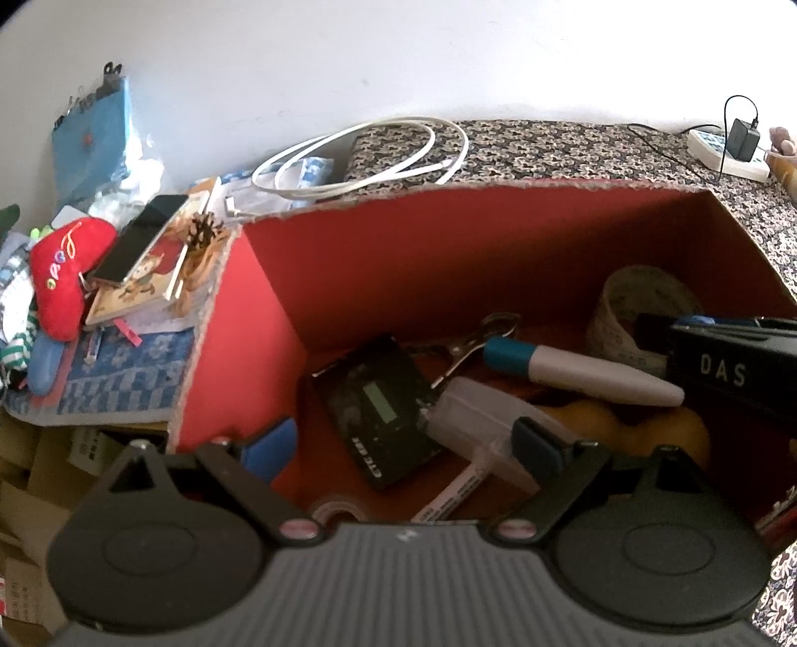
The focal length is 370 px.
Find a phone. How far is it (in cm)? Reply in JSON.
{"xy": [139, 239], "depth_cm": 37.0}
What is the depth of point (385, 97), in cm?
48.6
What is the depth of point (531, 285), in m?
0.231
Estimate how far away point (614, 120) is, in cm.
49.3
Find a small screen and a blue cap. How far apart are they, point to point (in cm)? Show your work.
Small screen: pixel (378, 403), depth ≈ 22.3 cm
Blue cap: pixel (509, 356), depth ≈ 21.2 cm
Offset in the image plane ≈ 8.2 cm
Depth offset = 22.3 − 21.2 = 1.1 cm
Total distance = √(offset in the image plane² + depth offset²) = √(8.2² + 1.1²) = 8.3 cm
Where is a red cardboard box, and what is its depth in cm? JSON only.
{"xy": [398, 259], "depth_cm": 20.7}
